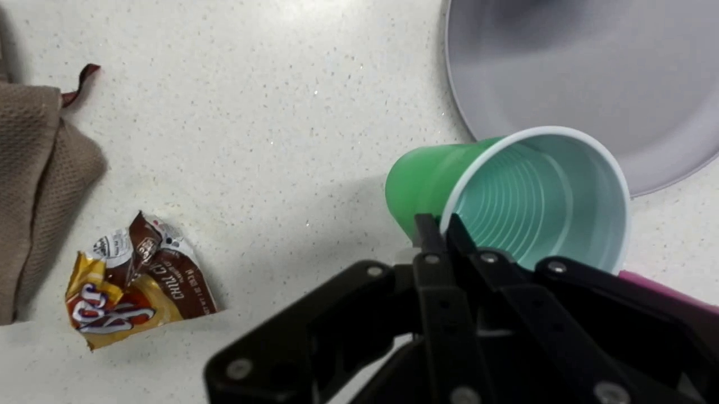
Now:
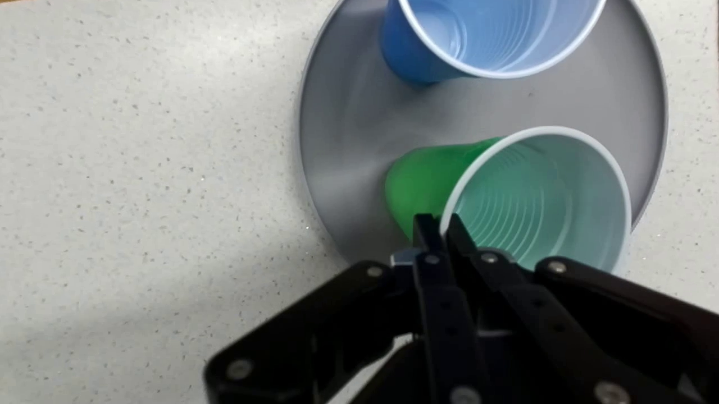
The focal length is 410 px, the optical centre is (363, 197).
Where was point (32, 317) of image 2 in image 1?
[226, 175]
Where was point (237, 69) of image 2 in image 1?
out of view
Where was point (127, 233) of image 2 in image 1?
[299, 111]
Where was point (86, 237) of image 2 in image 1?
[268, 112]
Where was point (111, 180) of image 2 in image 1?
[290, 66]
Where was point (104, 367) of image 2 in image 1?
[275, 220]
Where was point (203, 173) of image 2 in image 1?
[361, 63]
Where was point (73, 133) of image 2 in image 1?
[264, 25]
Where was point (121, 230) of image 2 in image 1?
[294, 108]
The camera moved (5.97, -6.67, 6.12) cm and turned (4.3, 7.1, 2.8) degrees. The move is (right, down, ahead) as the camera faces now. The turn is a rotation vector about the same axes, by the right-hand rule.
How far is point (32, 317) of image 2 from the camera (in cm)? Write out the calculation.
Match in image 1: (226, 175)
Lens distortion: small
Corrected for the turn = (226, 175) rotated by (-4.3, -7.1, -2.8) degrees = (167, 214)
Parallax in x = 167 - 32 = 135 px
Pixels from centre = 167 - 363 = -196 px
Depth = (focal length · move right - pixels from centre · move ahead) / parallax = (410 · 5.97 - (-196) · 6.12) / 135 = (2447.7 - (-1199.52)) / 135 = 3647.22 / 135 = 27.0 cm
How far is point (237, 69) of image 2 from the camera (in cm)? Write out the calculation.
Match in image 1: out of view, so can't triangulate
Estimated depth ≈ 26.9 cm
